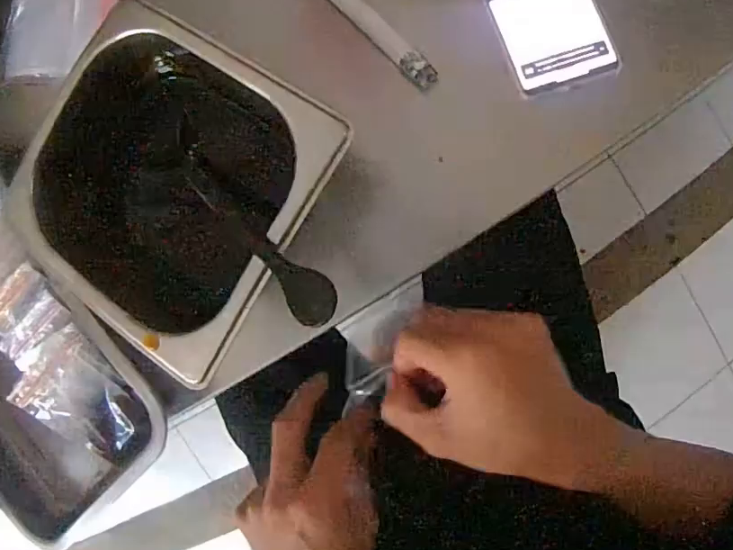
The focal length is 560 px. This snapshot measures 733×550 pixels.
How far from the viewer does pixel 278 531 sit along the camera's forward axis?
0.308 metres

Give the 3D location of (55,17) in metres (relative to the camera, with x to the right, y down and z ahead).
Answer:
(-0.263, -0.195, 0.367)

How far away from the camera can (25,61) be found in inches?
14.79

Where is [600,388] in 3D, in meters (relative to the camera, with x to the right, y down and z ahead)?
(0.227, 0.119, 0.510)

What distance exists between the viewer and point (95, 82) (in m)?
0.280

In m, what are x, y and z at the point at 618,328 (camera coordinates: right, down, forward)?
(0.547, 0.134, 1.130)

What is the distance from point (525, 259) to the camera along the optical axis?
21.06 inches

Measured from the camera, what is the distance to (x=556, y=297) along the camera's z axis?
54.2 centimetres

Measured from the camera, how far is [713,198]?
3.726 feet

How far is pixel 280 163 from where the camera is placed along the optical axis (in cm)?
26.9

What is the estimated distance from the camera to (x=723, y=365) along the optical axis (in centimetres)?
115.2

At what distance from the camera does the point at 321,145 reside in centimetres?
26.4
